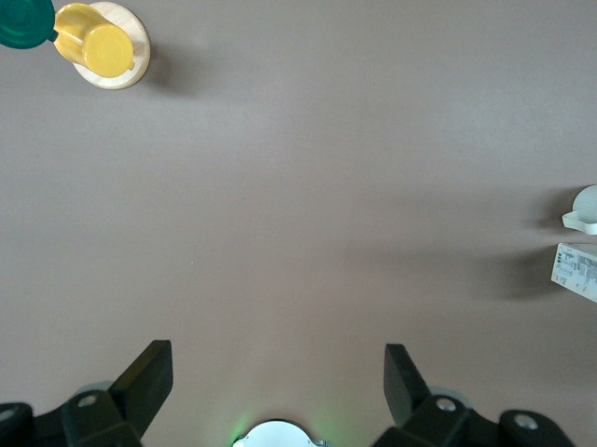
delta to the green cap @ (25, 19) (gripper frame) = Left by 25 cm, then up by 24 cm, then forward by 20 cm
